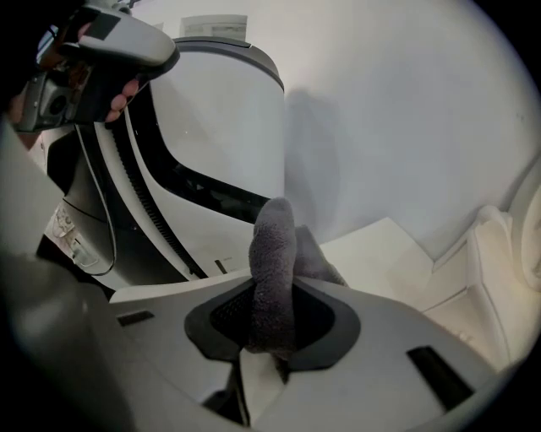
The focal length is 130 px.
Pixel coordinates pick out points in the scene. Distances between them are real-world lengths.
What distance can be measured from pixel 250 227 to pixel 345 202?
9.72 inches

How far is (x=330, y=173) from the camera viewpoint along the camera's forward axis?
12.90 inches

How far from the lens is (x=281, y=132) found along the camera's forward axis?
0.256 meters

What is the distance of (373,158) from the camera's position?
0.204 m

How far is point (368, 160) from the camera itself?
0.703ft

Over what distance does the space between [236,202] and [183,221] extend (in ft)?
0.370

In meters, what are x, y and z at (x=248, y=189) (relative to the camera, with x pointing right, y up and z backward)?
(-0.052, 0.056, -0.270)

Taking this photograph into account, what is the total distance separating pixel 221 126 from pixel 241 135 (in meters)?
0.039

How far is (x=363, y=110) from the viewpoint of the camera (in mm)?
183

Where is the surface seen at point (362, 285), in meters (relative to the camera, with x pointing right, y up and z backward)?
(0.096, -0.076, -0.112)

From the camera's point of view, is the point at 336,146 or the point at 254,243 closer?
the point at 254,243

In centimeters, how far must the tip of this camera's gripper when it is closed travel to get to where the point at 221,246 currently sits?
22.9

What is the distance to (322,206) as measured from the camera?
0.387 metres

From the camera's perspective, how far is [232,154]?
21.2 centimetres

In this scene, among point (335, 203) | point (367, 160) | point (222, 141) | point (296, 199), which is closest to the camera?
point (222, 141)

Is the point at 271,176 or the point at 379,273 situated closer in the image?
the point at 379,273

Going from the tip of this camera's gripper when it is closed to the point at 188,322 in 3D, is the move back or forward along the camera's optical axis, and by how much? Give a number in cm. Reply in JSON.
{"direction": "back", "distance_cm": 6.5}

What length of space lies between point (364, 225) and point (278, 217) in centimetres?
25.4

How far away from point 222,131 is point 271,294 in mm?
232

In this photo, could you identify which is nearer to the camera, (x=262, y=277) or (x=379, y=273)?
(x=262, y=277)

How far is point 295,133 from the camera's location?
425mm

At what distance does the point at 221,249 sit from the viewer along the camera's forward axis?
305mm

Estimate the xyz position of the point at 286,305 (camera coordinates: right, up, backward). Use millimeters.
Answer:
(10, -64, -80)

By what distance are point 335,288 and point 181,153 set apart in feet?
0.824

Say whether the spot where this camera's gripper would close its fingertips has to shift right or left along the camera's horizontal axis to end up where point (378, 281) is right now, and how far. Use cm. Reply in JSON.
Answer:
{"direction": "right", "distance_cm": 12.8}

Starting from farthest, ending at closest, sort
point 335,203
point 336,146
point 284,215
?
point 335,203 → point 336,146 → point 284,215

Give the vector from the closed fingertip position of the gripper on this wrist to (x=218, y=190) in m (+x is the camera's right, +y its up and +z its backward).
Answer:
(-0.098, 0.101, -0.125)
